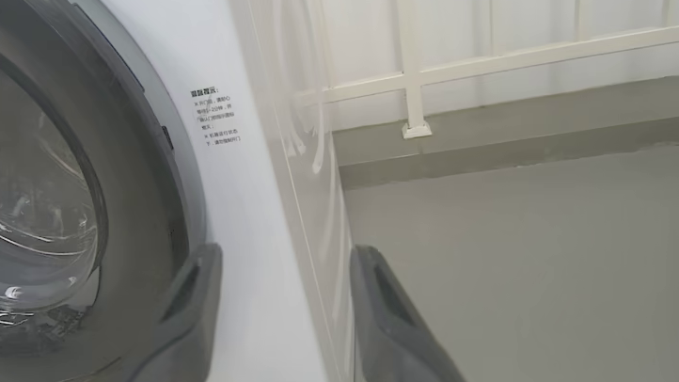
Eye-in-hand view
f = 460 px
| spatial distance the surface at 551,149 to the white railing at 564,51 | 250 mm |
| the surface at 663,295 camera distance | 770 mm |
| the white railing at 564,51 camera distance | 1241 mm |
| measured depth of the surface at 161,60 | 334 mm |
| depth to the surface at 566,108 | 1300 mm |
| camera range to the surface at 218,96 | 345 mm |
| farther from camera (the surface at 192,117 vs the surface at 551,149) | The surface at 551,149 |
